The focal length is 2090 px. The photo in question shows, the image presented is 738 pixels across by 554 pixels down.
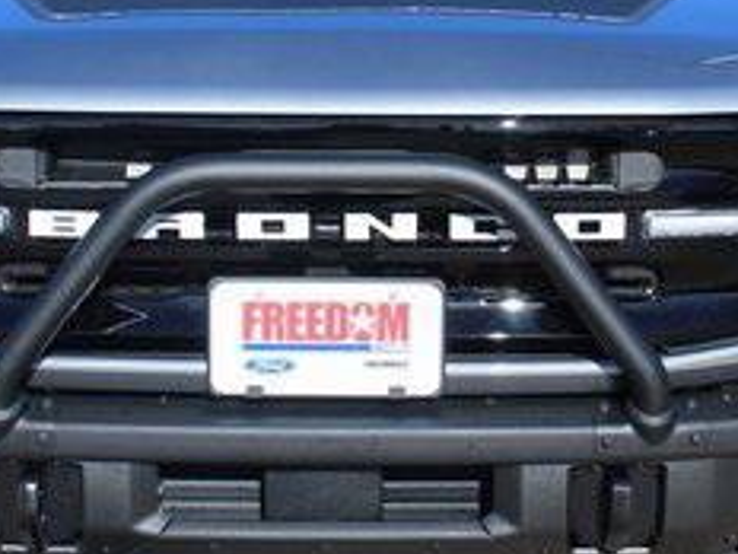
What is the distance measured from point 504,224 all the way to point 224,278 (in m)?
0.40

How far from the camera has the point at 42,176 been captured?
299cm

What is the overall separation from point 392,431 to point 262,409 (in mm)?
184

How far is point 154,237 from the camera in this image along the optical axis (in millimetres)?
2969

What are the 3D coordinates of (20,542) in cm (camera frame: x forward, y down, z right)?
(301, 38, -50)

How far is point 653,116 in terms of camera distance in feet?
9.68

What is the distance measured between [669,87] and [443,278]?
0.42 meters

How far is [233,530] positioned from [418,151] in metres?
0.59

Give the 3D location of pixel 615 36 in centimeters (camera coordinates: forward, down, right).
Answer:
(309, -36, 37)

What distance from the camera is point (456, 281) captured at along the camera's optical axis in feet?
9.89

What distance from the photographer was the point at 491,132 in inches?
115

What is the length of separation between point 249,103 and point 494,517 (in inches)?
26.6

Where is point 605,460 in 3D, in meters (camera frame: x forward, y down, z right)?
(2.92, 0.25, 0.33)

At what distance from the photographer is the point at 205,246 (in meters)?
2.98

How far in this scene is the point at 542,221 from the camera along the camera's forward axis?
282 centimetres

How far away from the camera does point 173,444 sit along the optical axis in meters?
2.87

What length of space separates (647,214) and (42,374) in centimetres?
88

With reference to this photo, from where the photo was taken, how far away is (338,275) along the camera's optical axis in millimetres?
2965
